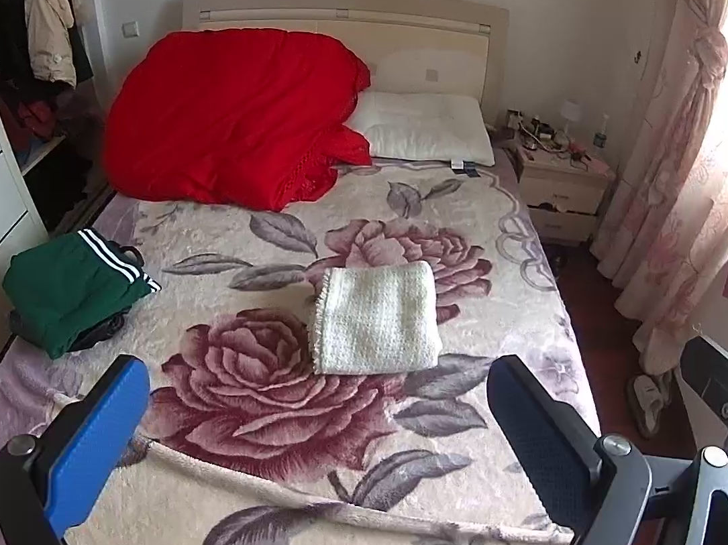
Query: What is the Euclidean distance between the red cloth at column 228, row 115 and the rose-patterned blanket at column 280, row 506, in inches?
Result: About 44.6 inches
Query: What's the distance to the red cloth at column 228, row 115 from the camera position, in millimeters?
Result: About 1297 millimeters
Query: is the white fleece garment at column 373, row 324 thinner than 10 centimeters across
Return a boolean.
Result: False
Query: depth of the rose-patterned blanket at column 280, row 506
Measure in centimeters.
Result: About 61.5 centimeters
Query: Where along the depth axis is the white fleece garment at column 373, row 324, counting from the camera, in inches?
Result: About 34.0 inches
